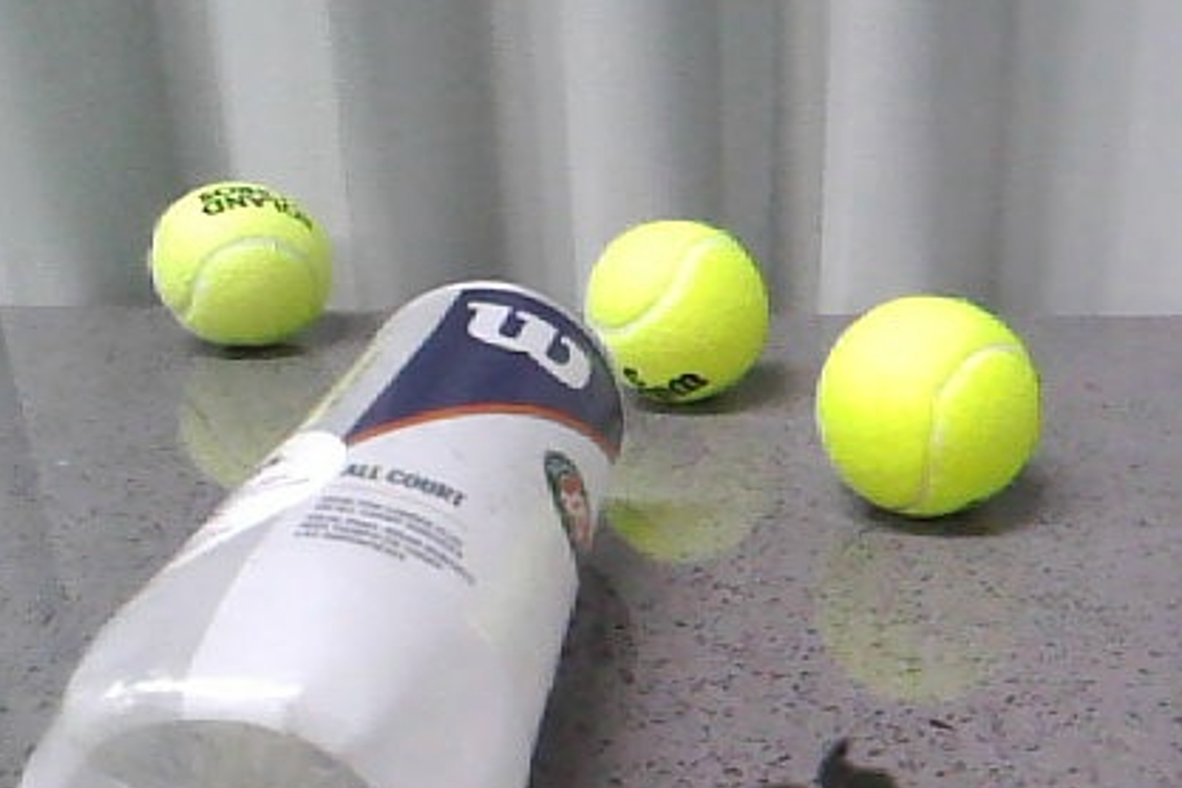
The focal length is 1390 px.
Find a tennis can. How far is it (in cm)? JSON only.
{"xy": [358, 650], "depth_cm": 22.1}
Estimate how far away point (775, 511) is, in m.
0.436
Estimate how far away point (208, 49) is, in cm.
63.2
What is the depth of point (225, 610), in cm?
22.3
